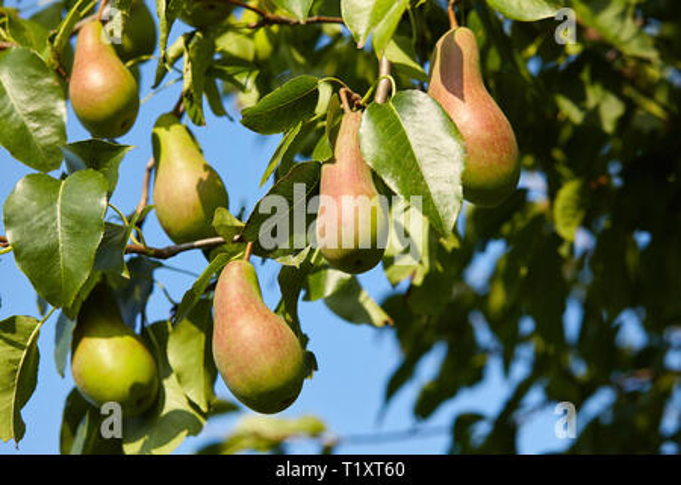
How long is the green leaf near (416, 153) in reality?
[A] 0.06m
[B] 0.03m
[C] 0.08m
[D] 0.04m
[C]
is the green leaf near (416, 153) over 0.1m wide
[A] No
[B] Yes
[A]
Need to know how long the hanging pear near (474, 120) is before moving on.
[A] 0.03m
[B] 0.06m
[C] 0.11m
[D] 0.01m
[C]
